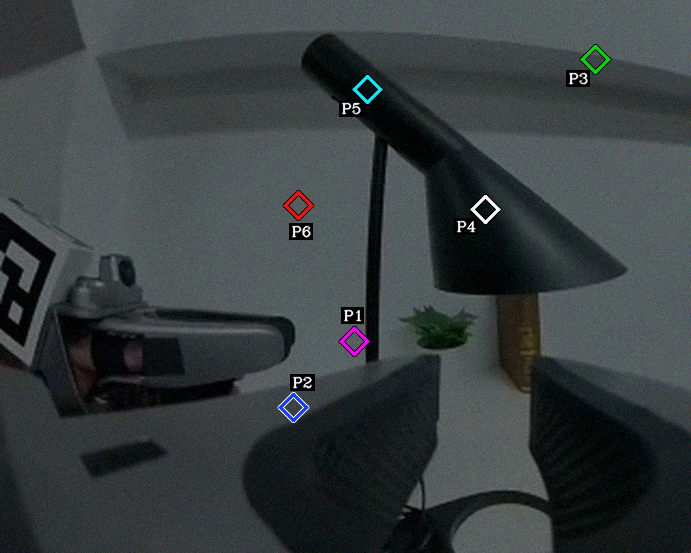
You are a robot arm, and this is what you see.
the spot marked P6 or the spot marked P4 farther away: The spot marked P6.
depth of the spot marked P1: 782 millimeters.
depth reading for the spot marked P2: 86 millimeters.
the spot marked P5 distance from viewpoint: 237 millimeters.
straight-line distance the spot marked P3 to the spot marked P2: 850 millimeters.
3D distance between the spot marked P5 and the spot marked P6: 531 millimeters.
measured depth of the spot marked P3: 473 millimeters.
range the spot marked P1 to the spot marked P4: 616 millimeters.
